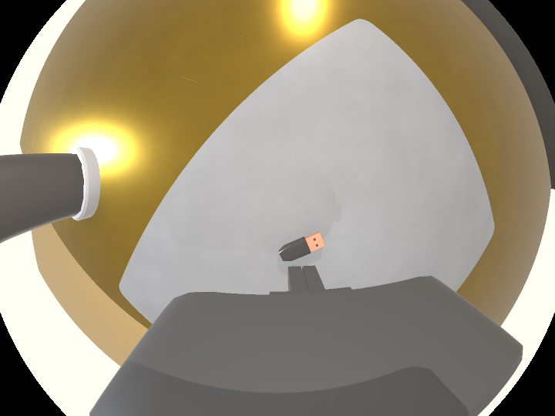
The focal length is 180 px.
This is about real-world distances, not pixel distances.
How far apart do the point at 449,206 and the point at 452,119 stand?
3.79 inches

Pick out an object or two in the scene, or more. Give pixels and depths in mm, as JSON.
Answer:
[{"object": "plug", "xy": [301, 246], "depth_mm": 135}]

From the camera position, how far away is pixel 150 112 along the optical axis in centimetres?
12.7

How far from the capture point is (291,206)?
5.42 inches

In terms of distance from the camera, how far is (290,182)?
0.14 meters

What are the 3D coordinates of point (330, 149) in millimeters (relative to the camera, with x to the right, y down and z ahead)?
(40, -44, 130)

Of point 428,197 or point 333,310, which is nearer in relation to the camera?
point 333,310

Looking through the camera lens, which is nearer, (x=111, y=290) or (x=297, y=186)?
(x=297, y=186)

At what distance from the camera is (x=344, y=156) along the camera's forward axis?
13.0 cm

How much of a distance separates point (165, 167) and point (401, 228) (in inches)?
8.41

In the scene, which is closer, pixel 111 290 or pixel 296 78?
pixel 296 78

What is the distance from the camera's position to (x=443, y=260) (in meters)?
0.14

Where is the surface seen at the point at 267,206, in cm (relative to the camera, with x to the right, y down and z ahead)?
(-0.8, -0.1, 13.8)

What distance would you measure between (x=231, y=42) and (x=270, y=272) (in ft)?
0.68

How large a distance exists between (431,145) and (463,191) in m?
0.07

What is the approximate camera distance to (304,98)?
0.12 metres

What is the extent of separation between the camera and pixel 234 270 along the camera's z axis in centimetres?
14.8

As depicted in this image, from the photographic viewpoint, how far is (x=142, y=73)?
0.389ft
